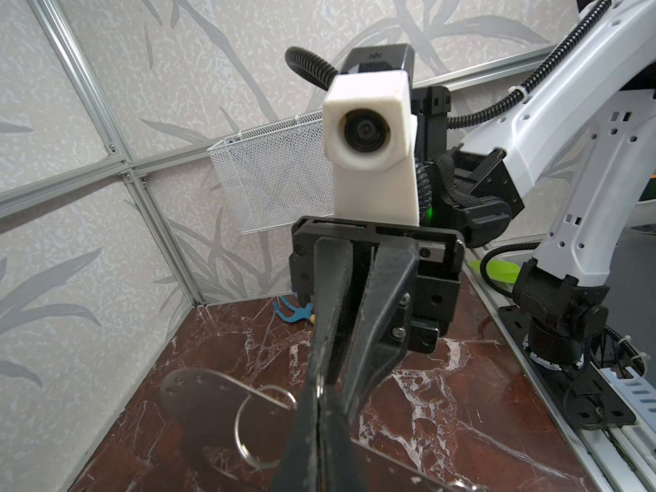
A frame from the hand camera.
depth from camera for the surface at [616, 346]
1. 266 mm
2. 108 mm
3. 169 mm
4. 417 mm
4
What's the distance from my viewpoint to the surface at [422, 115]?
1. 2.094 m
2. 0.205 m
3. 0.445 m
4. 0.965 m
2
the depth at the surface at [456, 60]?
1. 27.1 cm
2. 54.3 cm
2
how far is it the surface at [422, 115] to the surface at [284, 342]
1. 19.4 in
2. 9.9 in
1
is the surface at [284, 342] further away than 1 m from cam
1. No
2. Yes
1
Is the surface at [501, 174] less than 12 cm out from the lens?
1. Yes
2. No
2
